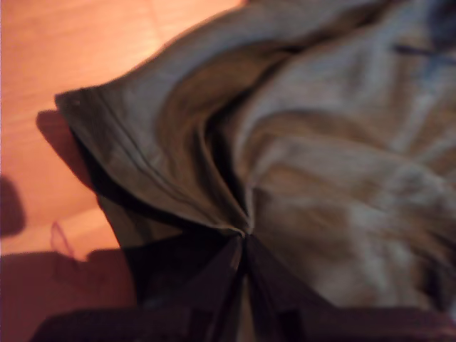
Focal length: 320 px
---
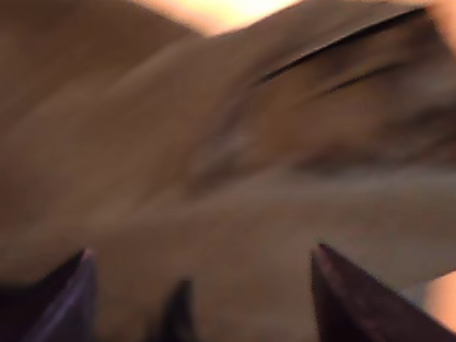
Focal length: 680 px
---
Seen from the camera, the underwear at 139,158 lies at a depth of 0.290 m.
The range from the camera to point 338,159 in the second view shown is 0.304 m.
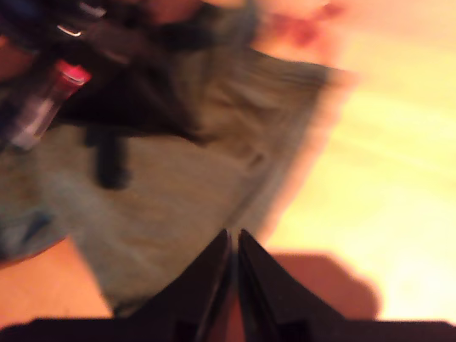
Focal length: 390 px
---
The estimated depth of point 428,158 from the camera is 0.221 m.
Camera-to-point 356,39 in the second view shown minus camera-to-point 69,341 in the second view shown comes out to 0.194 m.
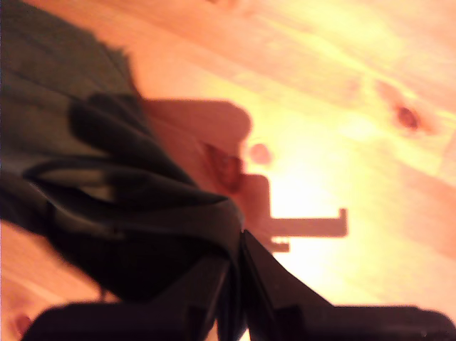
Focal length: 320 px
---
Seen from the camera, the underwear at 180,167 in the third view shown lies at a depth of 0.261 m.
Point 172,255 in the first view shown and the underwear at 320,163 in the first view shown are 0.090 m apart.
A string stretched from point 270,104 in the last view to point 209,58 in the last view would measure 0.055 m.
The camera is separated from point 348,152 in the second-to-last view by 0.235 m.
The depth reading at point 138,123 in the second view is 0.289 m.
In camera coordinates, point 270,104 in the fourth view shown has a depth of 0.230 m.
